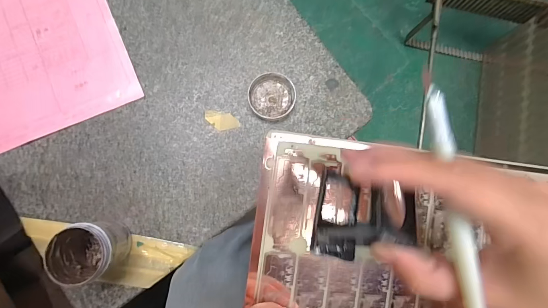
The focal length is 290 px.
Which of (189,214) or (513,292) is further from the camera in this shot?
(189,214)

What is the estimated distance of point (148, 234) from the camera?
0.329m

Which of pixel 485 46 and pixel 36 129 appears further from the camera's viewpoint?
pixel 485 46

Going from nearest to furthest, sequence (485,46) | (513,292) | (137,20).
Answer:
(513,292) < (137,20) < (485,46)

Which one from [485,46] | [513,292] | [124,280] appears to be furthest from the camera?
[485,46]

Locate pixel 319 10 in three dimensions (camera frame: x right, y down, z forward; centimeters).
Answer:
(14.5, -45.9, 90.2)

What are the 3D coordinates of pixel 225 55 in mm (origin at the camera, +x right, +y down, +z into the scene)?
(-61, -125, 359)

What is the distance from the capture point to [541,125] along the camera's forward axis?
2.080 ft

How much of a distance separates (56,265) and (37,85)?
0.707ft

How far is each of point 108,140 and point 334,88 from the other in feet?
0.930

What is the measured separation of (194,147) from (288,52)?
0.549 ft

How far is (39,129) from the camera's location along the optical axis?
33.5 centimetres

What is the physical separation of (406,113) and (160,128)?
0.778 m

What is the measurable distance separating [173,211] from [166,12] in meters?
0.252

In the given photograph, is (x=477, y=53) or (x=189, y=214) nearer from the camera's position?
(x=189, y=214)

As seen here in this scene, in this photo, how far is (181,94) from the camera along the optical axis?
350 mm

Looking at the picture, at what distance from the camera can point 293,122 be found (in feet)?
1.155

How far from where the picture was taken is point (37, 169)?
33.1 cm

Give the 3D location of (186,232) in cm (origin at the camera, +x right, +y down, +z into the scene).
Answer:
(-10.2, 9.1, 33.1)

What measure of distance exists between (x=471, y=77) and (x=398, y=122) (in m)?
0.281

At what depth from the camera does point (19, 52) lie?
0.345m

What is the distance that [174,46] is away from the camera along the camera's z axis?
0.356m

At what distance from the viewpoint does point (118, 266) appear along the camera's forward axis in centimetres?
32.2
